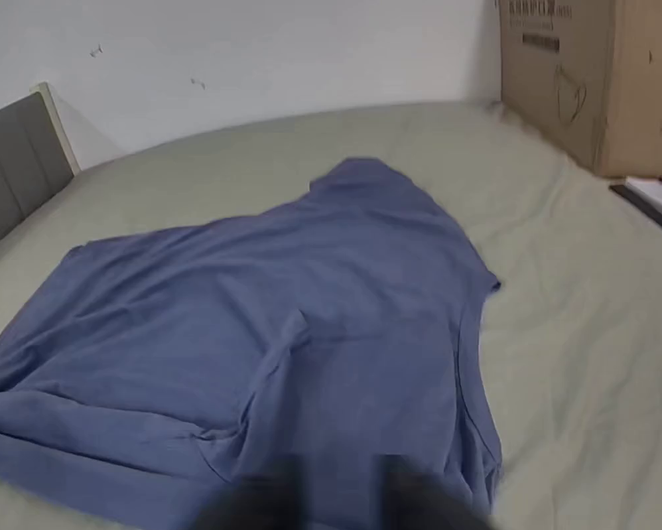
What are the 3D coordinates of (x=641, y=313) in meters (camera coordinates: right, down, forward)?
(0.315, 0.041, 0.296)

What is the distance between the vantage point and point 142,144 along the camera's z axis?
1206mm

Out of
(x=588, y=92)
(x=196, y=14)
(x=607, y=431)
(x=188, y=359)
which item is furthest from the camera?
(x=196, y=14)

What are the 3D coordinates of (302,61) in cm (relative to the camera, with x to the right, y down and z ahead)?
(-8.7, -61.5, 103.9)

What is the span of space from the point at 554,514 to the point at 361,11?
3.863 feet

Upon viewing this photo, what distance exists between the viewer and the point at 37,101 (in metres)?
1.002

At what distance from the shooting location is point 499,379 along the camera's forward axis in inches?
10.75

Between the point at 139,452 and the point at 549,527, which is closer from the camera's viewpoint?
the point at 549,527

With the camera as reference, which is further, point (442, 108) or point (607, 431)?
point (442, 108)

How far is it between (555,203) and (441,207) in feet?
0.570

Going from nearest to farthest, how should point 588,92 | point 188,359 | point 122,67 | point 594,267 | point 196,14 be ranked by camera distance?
point 188,359 < point 594,267 < point 588,92 < point 196,14 < point 122,67

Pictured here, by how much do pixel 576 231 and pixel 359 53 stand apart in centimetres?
86.5

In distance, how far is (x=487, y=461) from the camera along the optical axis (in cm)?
21.8

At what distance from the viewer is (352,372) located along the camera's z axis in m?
0.288

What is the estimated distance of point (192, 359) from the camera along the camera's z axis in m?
0.331

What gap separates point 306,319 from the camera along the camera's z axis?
0.345 meters

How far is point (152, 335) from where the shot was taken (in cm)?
36.1

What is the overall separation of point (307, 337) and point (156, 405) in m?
0.146

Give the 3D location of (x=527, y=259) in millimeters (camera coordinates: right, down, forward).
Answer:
(220, -10, 388)

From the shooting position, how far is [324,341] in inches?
12.63

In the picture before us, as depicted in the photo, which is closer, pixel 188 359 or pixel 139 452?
pixel 139 452

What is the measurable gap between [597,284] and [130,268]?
1.917 feet

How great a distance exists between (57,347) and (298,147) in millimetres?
625
